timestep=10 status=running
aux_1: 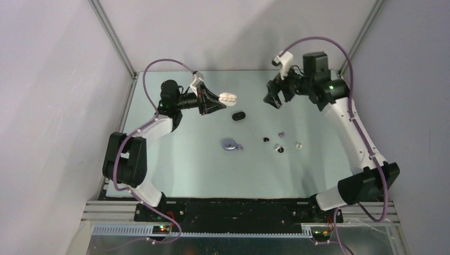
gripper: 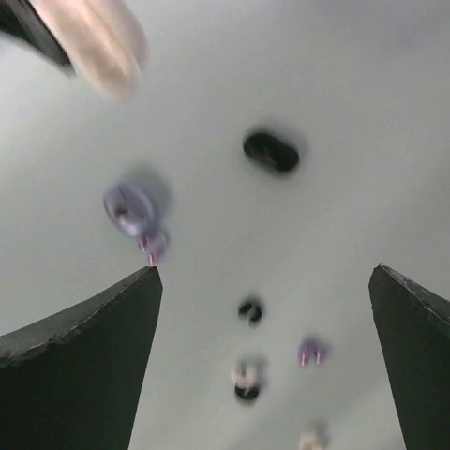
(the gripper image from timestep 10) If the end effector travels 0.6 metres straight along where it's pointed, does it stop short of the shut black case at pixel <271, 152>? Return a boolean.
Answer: False
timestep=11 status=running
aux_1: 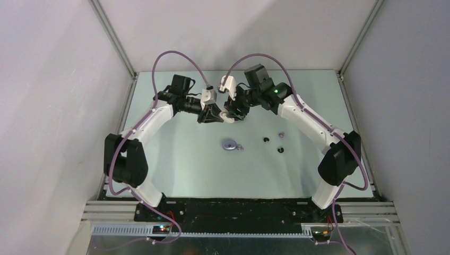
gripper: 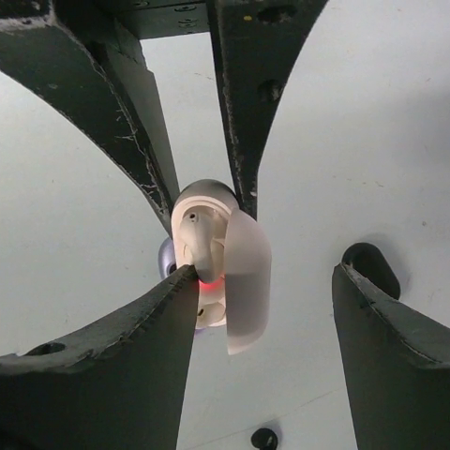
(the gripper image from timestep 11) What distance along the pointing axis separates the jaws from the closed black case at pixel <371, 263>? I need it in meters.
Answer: 0.123 metres.
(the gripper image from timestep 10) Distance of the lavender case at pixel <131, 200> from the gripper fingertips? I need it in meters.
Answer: 0.319 metres.
